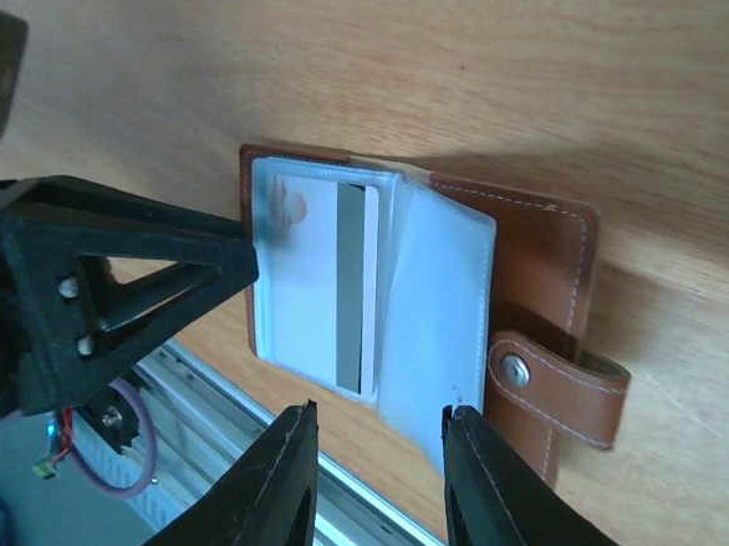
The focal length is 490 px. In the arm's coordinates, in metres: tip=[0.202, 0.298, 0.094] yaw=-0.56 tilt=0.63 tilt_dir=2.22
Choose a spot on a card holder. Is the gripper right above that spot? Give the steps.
Card holder: at (550, 392)
Where the gripper would land: (488, 341)
Error right in the image ≈ 0.017 m
Error up in the image ≈ -0.013 m
Image right, in the arm's axes = (cos(yaw), sin(yaw)) = (cos(-0.56), sin(-0.56)) = (0.847, -0.531)
Image up, in the arm's axes = (-sin(yaw), cos(yaw)) = (0.531, 0.847)
Move = error right × image right + error up × image up = 0.017 × (0.847, -0.531) + (-0.013) × (0.531, 0.847) = (0.007, -0.020) m
New position = tip + move = (0.202, 0.298) + (0.007, -0.020) = (0.209, 0.278) m
Distance to move = √(0.007² + (-0.020)²) = 0.021 m
Lined up (within 0.02 m)? 0.021 ≥ 0.02, so no
